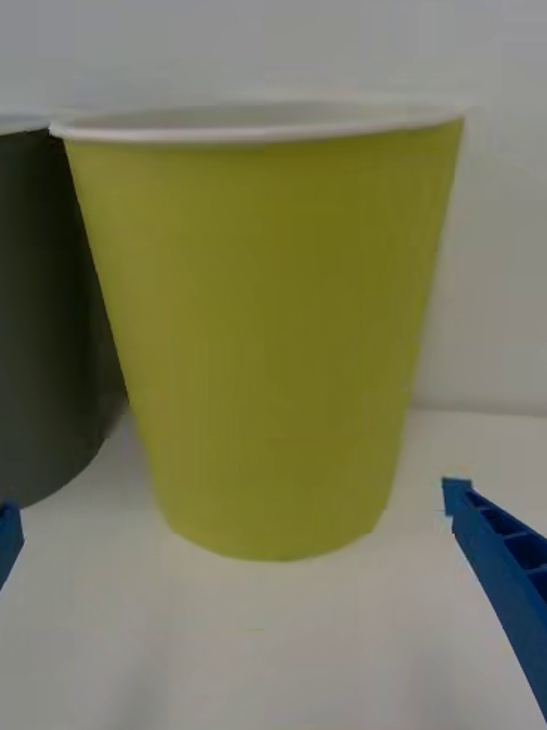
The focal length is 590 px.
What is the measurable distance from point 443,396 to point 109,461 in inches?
10.08

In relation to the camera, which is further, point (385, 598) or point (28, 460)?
point (28, 460)

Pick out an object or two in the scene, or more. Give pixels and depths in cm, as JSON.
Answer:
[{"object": "light green bin", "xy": [269, 330], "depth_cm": 25.1}]

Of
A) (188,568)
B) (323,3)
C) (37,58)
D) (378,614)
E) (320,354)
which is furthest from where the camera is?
(37,58)

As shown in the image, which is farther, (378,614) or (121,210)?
(378,614)

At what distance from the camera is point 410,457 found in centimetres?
40.9

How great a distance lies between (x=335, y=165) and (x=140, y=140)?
0.071 m

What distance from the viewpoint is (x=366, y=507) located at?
0.335m

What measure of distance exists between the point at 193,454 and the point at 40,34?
31.1cm

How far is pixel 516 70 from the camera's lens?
0.349 meters

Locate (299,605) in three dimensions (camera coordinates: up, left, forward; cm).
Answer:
(-12.1, -1.3, 29.8)

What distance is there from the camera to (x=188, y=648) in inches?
10.87

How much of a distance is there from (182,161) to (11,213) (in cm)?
12.7

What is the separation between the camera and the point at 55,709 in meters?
0.248

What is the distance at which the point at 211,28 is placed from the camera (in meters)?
0.367

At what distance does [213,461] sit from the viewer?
0.973 ft

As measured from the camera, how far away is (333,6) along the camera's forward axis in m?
0.351

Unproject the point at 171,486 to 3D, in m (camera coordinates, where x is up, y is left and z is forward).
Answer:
(-0.068, 0.057, 0.327)
